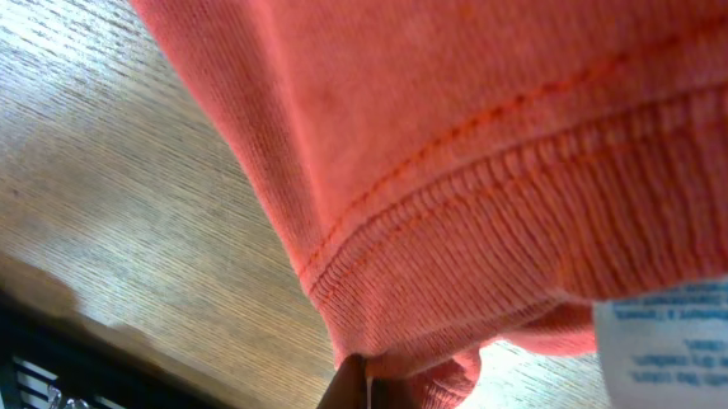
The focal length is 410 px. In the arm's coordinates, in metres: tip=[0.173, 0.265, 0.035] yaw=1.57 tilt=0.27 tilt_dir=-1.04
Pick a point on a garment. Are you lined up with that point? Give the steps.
Garment: pixel (505, 153)
Going straight down, the gripper lands at: (401, 259)
Gap right in the image: about 0.022 m
Gap up in the image: about 0.051 m
Image right, in the arm's axes = (cos(yaw), sin(yaw)) = (cos(1.57), sin(1.57)) = (0.001, 1.000)
Image up, in the arm's axes = (-sin(yaw), cos(yaw)) = (-1.000, 0.001)
Move = gap right * image right + gap up * image up = 0.022 * (0.001, 1.000) + 0.051 * (-1.000, 0.001) = (-0.051, 0.022) m
Target = tip + move = (0.173, 0.265) + (-0.051, 0.022) = (0.122, 0.287) m
Length of the move = sqrt((-0.051)^2 + 0.022^2) = 0.056 m
Lined up (within 0.02 m)? 0.056 >= 0.02, so no
